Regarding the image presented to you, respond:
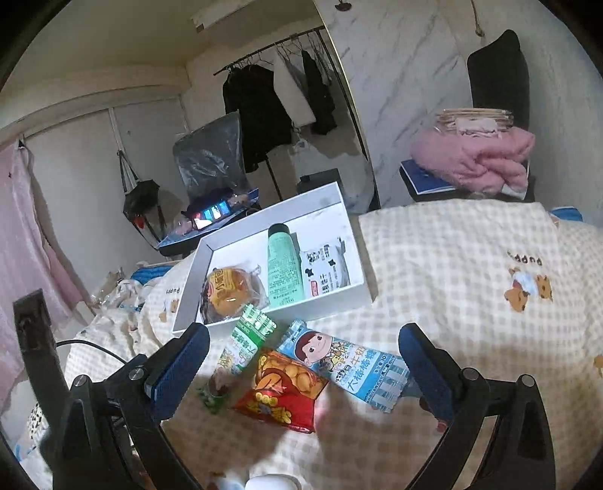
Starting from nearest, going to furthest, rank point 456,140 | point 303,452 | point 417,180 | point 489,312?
point 303,452, point 489,312, point 456,140, point 417,180

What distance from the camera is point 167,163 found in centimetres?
159.5

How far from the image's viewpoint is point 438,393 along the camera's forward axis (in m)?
0.063

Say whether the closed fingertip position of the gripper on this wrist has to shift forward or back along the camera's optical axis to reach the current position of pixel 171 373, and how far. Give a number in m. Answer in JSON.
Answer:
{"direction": "back", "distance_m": 0.061}

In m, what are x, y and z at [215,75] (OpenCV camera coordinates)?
(-0.773, -1.581, 1.443)

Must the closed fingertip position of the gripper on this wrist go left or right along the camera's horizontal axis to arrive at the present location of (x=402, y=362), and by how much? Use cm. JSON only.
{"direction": "right", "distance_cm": 6.9}

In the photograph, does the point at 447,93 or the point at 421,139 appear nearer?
the point at 421,139

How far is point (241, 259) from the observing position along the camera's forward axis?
0.370 metres

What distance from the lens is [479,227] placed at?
0.715 feet

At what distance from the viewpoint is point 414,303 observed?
0.186 metres

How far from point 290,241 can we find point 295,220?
0.074 metres

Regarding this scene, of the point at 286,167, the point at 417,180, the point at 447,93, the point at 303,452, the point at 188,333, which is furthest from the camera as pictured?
the point at 286,167

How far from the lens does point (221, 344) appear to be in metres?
0.263

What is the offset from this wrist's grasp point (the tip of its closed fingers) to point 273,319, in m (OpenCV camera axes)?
(-0.034, 0.028, 0.110)

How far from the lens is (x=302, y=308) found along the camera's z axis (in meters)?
0.225

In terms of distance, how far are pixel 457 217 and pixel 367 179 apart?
137.8 cm

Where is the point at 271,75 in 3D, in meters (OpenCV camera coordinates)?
(-0.224, -1.252, 1.224)

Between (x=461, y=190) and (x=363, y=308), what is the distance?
506 mm

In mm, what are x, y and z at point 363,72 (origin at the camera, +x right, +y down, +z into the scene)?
(300, -933, 867)

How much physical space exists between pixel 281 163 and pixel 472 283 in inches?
71.95

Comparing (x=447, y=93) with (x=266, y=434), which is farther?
(x=447, y=93)

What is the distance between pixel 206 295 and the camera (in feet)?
1.061

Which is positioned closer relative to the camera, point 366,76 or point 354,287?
point 354,287

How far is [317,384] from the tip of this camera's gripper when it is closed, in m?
0.089

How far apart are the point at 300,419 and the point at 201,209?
3.005 ft

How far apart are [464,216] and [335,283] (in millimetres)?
184

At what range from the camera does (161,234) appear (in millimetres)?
1485
